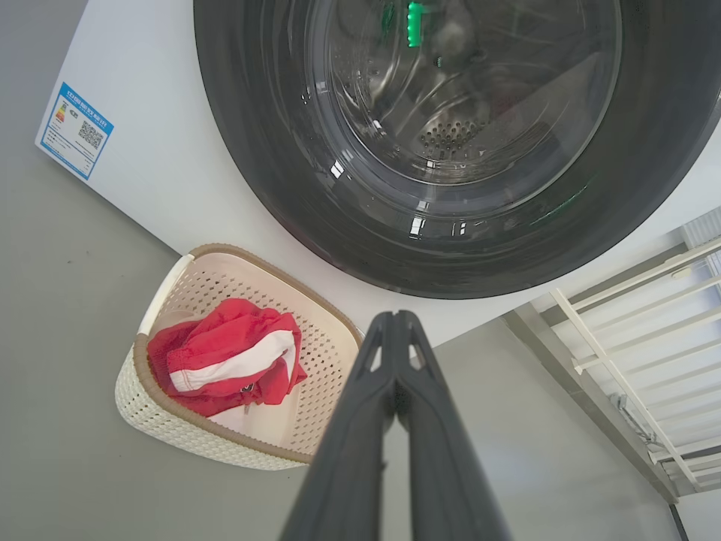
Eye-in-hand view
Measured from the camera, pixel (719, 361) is 60.7 inches away.
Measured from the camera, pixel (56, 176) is 19.4 inches away.
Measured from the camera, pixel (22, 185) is 18.0 inches away.
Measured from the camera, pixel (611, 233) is 15.5 inches away.
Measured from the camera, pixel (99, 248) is 19.4 inches away.
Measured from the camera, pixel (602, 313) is 62.6 inches away.
